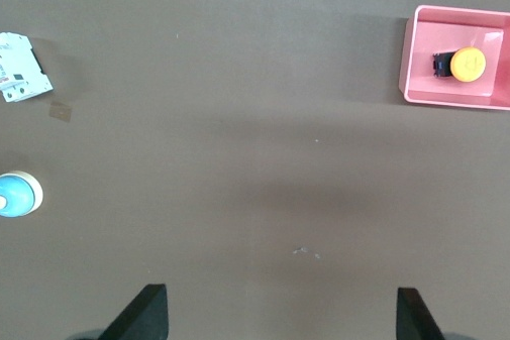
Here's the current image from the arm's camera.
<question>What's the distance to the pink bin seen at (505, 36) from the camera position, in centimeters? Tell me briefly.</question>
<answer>The pink bin seen at (505, 36) appears at a camera distance of 50.3 cm.</answer>
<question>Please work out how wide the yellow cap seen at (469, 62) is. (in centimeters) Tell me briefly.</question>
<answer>The width across the yellow cap seen at (469, 62) works out to 3.9 cm.</answer>
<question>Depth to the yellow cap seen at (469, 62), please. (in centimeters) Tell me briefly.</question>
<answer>The camera sees the yellow cap seen at (469, 62) at a depth of 43.9 cm.</answer>
